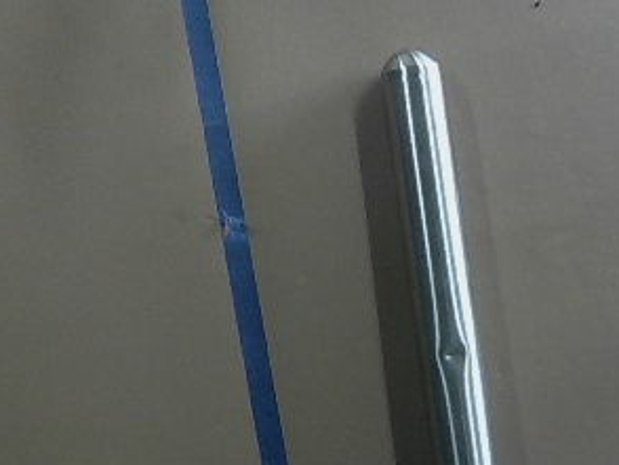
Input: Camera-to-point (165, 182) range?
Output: 39.0 cm
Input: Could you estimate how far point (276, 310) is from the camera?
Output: 39.2 cm
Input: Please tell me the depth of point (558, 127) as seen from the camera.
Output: 39.0 cm
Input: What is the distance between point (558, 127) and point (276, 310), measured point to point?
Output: 13.5 cm
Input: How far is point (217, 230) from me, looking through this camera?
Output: 39.1 cm
